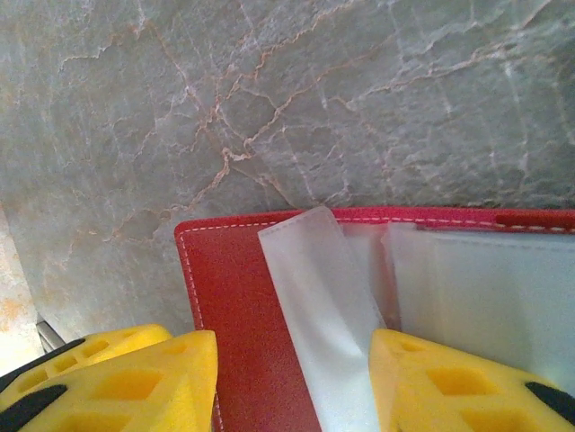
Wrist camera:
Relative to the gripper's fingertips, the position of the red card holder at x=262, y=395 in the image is lower.
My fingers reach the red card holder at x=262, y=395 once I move 0.011m to the left, 0.044m down and 0.017m forward.
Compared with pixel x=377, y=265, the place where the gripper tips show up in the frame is lower.
